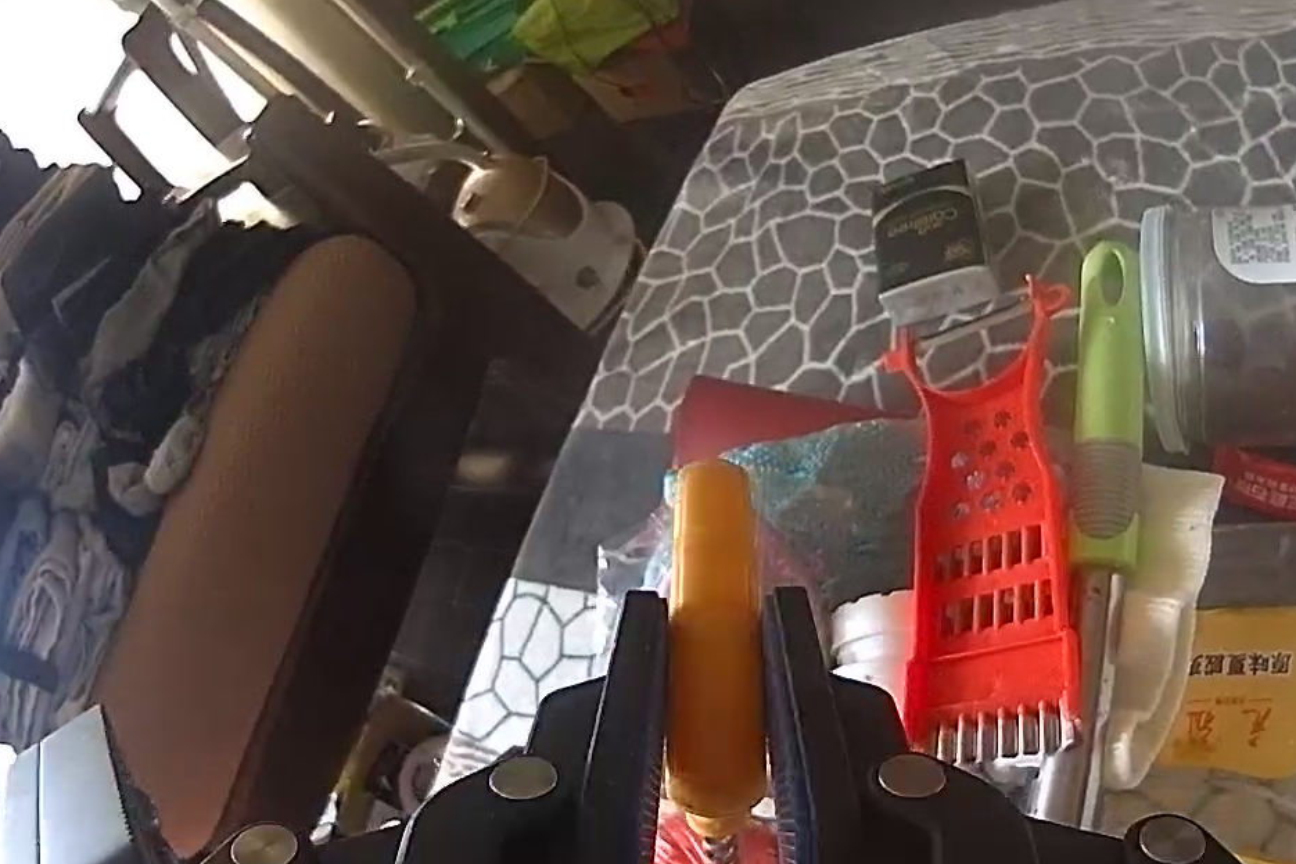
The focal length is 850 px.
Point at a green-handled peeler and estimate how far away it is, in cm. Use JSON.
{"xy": [1110, 411], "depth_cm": 23.1}
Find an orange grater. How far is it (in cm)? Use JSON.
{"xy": [993, 536], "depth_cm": 23.1}
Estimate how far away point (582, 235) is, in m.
1.239
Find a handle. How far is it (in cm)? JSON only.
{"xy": [715, 619], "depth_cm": 11.1}
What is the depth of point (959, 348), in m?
0.365
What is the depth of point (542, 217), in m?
1.200
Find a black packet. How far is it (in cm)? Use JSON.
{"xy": [930, 237], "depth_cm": 37.2}
